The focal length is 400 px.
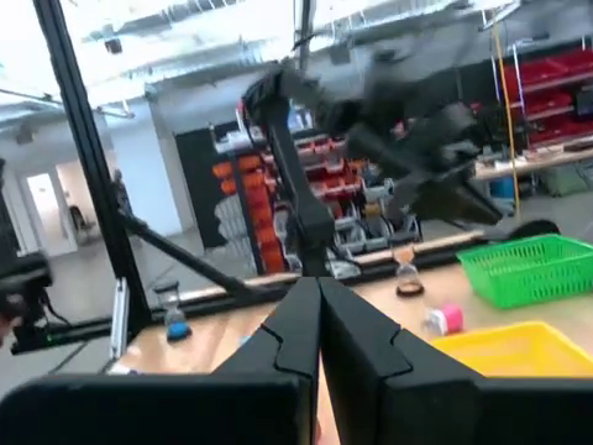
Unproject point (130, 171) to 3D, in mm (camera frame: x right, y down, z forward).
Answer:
(-1782, -548, 4190)

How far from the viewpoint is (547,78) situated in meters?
3.639

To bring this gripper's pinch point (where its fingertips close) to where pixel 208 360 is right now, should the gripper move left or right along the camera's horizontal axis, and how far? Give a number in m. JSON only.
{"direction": "left", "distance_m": 0.138}

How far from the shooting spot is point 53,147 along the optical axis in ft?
12.611

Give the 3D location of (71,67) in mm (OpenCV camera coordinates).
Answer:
(-404, -277, 693)

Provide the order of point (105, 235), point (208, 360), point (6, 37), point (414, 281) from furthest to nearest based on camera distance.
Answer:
1. point (6, 37)
2. point (105, 235)
3. point (414, 281)
4. point (208, 360)

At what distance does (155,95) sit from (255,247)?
7.702 ft

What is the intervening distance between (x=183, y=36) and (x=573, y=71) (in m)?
3.538

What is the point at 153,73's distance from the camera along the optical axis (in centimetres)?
404.6

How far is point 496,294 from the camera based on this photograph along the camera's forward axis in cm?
54.8

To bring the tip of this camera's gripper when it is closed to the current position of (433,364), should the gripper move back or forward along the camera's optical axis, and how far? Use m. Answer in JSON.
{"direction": "back", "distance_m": 0.048}

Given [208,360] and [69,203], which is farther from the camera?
[69,203]

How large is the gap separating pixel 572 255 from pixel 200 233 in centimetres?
375.8

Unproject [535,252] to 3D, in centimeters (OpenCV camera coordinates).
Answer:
(36.8, 4.7, 63.1)

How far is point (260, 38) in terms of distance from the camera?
393.5cm

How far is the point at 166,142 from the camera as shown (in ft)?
13.680

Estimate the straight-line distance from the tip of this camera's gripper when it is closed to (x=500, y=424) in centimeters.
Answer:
7.4

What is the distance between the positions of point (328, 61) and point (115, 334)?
3.804 meters

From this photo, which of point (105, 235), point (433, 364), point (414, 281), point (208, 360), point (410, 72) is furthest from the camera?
point (105, 235)

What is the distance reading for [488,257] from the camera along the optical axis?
63.6cm

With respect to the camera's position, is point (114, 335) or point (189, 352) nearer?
point (189, 352)

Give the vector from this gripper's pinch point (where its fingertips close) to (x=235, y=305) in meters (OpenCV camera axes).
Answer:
(-0.124, 0.141, 0.655)

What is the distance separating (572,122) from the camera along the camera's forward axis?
3305mm

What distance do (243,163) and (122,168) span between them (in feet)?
7.135

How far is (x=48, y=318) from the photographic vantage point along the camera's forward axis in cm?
82.3

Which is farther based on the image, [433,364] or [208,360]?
[208,360]

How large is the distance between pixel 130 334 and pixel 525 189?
12.973 ft
